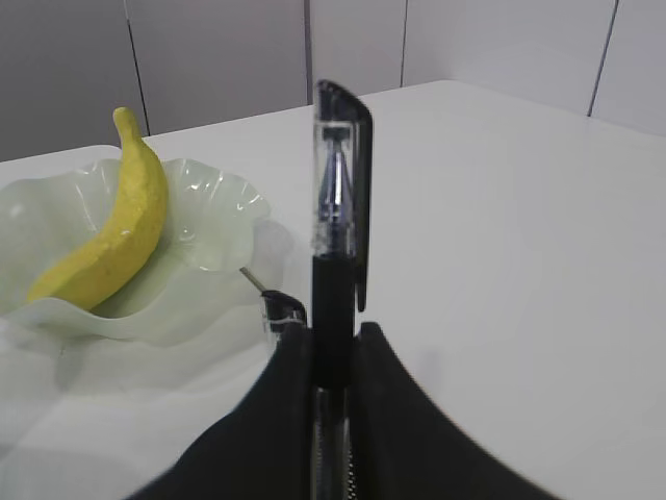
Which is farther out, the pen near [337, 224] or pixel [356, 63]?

pixel [356, 63]

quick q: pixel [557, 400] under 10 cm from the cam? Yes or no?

no

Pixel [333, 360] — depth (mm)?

about 107 mm

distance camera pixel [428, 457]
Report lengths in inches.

about 3 in

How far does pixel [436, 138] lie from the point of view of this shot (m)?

about 0.69 m

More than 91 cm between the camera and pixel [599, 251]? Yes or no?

no

